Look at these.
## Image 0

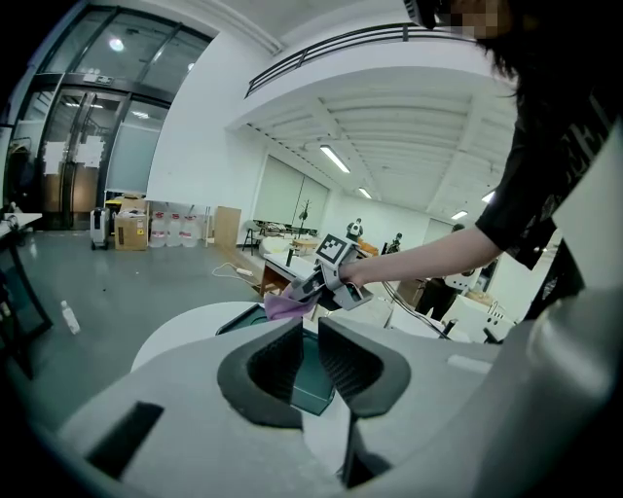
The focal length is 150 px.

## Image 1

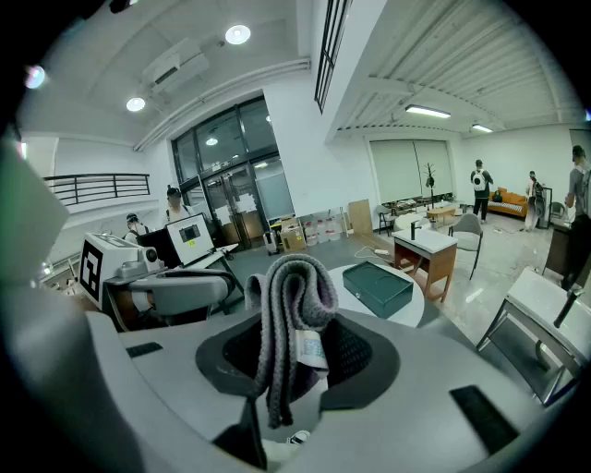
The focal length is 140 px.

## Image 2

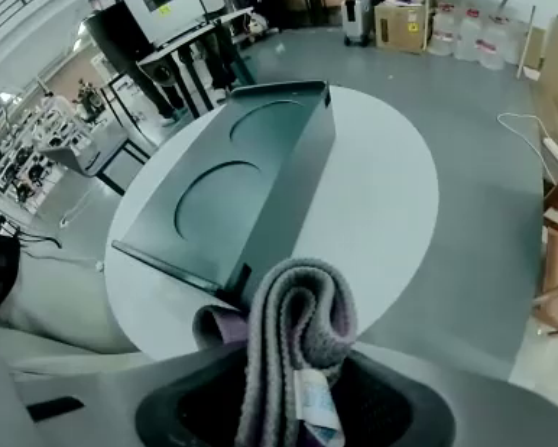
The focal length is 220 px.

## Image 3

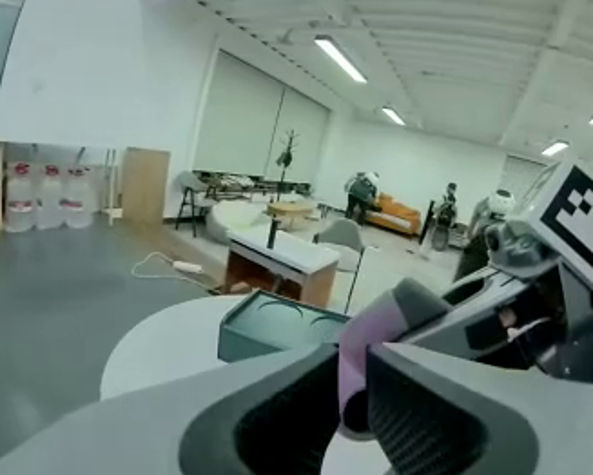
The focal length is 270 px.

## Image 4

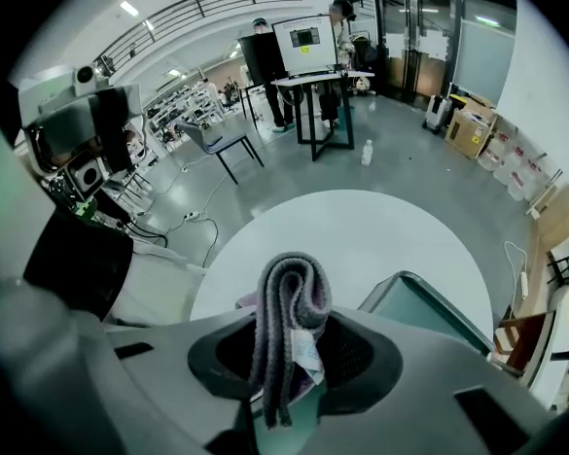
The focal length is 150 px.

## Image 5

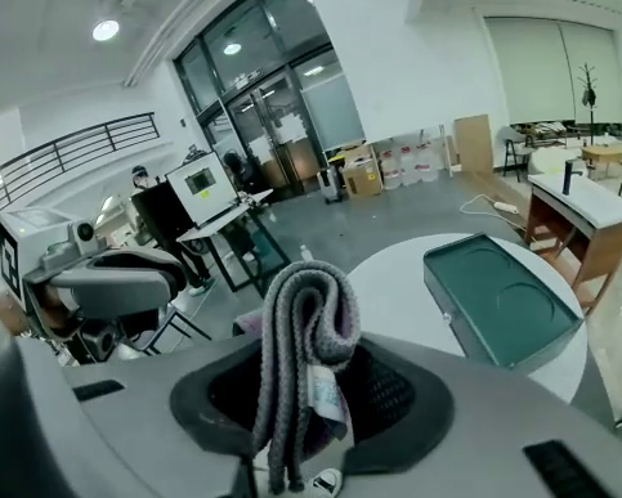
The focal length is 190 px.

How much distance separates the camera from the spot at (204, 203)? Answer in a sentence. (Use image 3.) The camera is separated from the spot at (204, 203) by 3.75 m.
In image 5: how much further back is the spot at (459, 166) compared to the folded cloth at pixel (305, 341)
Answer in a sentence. The difference in camera distance, the spot at (459, 166) minus the folded cloth at pixel (305, 341), is 2.39 m.
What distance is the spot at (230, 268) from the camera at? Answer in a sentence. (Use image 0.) Along the camera's viewing axis, the spot at (230, 268) is 1.92 m out.
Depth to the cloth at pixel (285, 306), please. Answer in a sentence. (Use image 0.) The photo places the cloth at pixel (285, 306) at a depth of 0.31 m.
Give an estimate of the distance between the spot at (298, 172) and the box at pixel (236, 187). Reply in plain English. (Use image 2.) Straight-line distance, the spot at (298, 172) to the box at pixel (236, 187): 0.06 m.
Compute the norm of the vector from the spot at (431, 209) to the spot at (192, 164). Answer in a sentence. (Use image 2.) Measured in 3D, the distance from the spot at (431, 209) to the spot at (192, 164) is 0.25 m.
